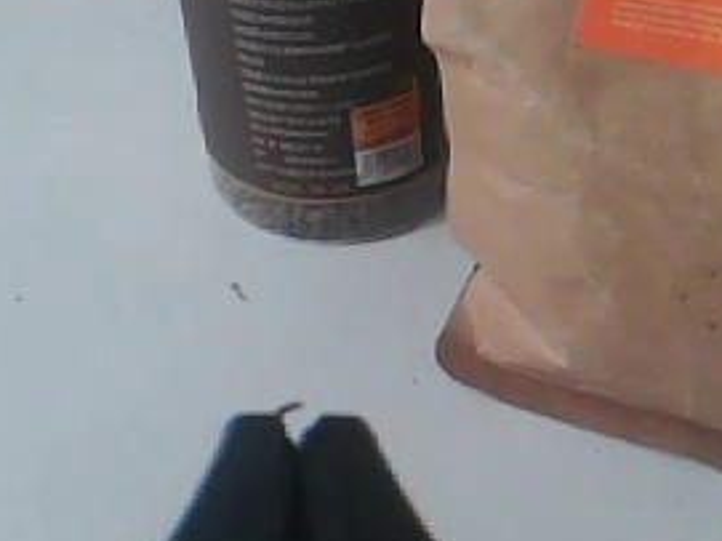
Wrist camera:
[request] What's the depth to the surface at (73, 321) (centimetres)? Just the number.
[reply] 31.7
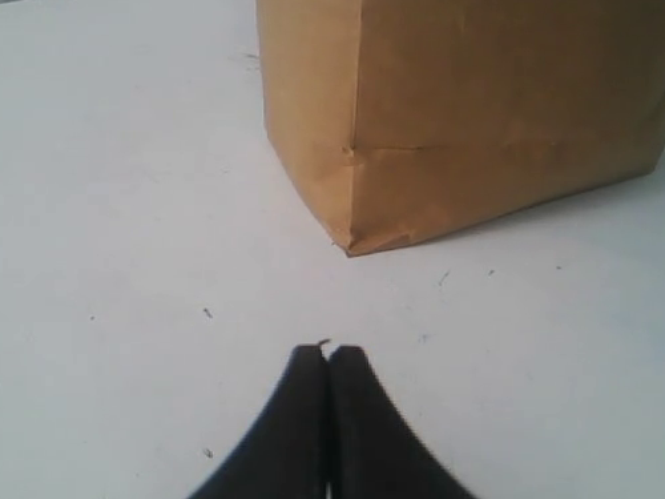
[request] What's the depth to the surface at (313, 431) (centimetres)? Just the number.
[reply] 8.9
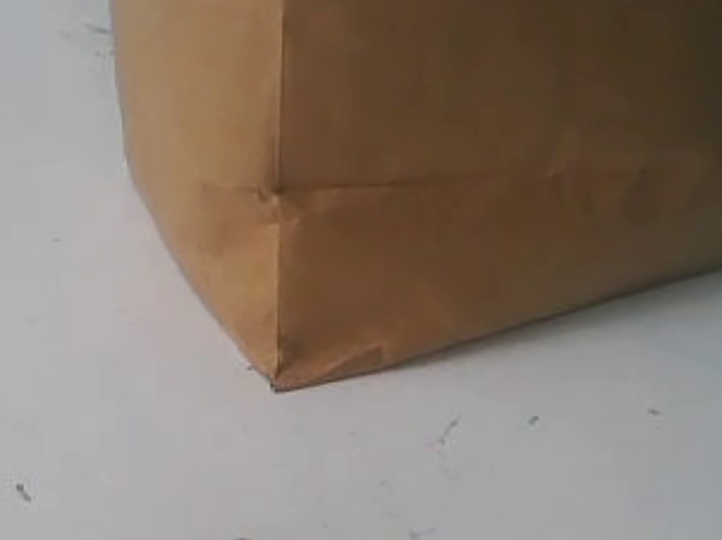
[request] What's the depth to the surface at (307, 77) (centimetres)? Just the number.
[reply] 32.5
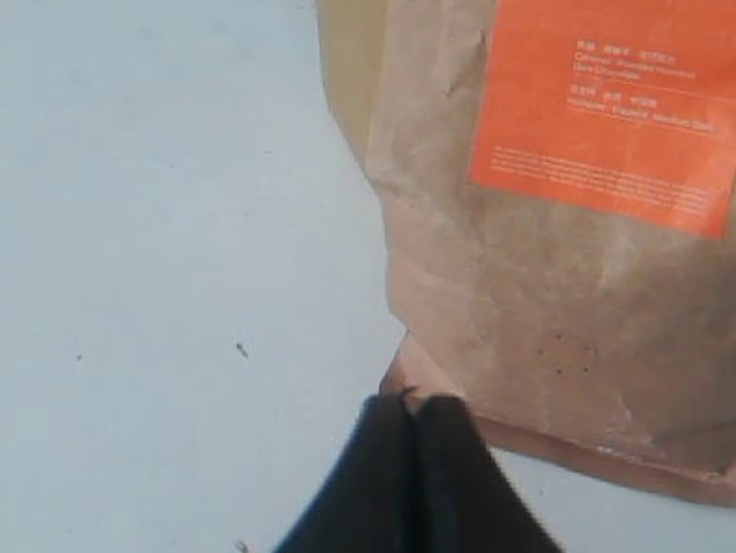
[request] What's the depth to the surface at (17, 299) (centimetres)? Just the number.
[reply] 37.9
